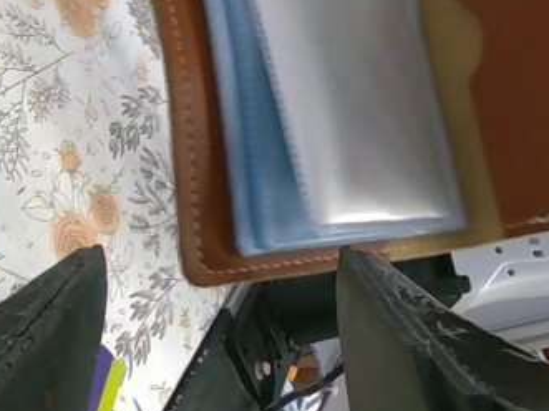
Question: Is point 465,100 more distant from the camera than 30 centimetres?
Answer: no

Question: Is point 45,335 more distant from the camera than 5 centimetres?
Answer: yes

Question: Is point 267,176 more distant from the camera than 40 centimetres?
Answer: no

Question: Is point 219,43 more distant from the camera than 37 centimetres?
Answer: no

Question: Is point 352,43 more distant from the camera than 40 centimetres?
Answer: no

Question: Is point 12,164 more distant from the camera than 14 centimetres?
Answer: yes

